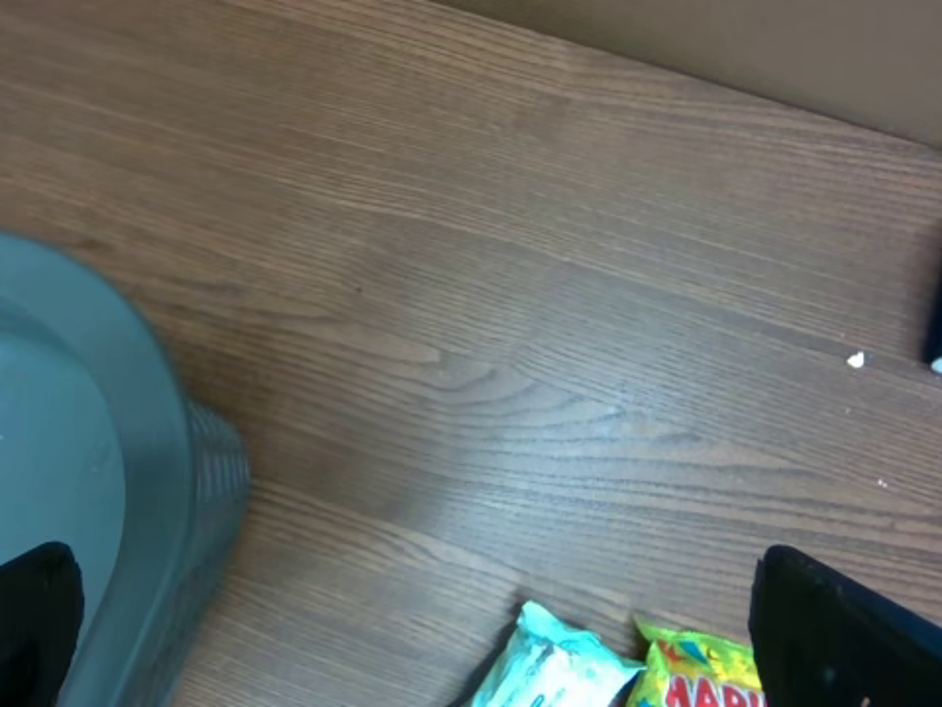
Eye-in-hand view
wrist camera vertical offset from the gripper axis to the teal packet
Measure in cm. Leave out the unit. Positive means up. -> -27.1
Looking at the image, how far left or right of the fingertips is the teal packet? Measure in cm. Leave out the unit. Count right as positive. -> +9.0
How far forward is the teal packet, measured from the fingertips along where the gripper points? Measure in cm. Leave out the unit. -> 19.2
